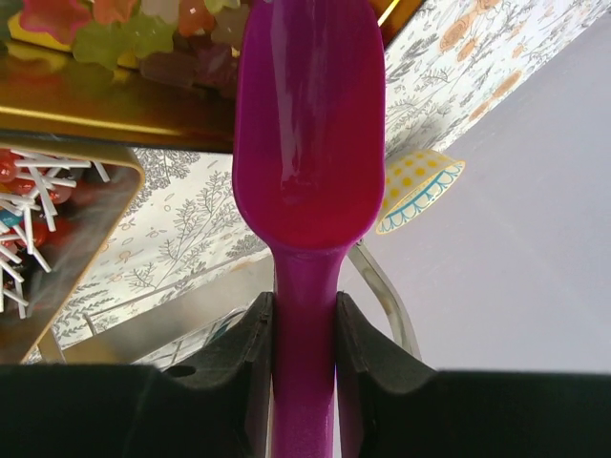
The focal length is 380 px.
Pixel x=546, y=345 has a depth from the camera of 0.461 m.
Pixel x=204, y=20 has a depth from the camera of 0.142 m.
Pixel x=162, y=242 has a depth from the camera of 0.296 m.
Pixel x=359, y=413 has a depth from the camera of 0.063 m.
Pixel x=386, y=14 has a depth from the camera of 0.152 m.
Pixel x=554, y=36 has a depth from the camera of 0.400 m.
